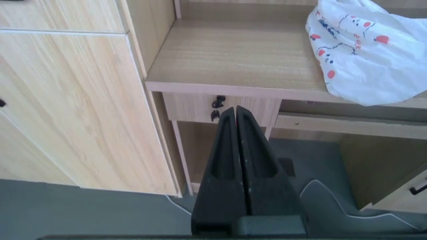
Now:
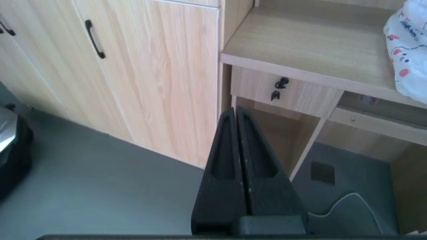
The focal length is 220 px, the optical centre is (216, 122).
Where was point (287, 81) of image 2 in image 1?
[223, 99]
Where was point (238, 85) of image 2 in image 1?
[174, 110]
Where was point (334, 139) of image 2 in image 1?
[286, 132]
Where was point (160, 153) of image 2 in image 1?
[111, 189]
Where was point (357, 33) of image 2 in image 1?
[283, 34]
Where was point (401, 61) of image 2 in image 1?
[326, 62]
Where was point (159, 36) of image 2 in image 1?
[66, 73]
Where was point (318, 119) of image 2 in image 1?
[264, 128]
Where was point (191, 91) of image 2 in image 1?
[124, 124]
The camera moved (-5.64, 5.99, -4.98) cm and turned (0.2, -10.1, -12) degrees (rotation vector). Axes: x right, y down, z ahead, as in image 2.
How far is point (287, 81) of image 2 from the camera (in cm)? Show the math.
Match in image 1: (223, 99)
Lens distortion: small
Corrected for the turn = (223, 99) rotated by (-0.2, 10.1, 12) degrees = (267, 105)
Shift in y = 105 - 81 = 24 px
Pixels from centre = 105 - 122 = -17 px
Depth = (focal length * move down - pixels from centre * move ahead) / shift = (220 * 5.99 - (-17) * (-4.98)) / 24 = (1317.8 - 84.66) / 24 = 1233.14 / 24 = 51.4 cm
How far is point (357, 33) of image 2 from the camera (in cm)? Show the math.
Match in image 1: (283, 34)
Lens distortion: small
Corrected for the turn = (283, 34) rotated by (-0.2, 10.1, 12) degrees = (347, 49)
Shift in y = 49 - 33 = 16 px
Pixels from centre = 49 - 122 = -73 px
Depth = (focal length * move down - pixels from centre * move ahead) / shift = (220 * 5.99 - (-73) * (-4.98)) / 16 = (1317.8 - 363.54) / 16 = 954.26 / 16 = 59.6 cm
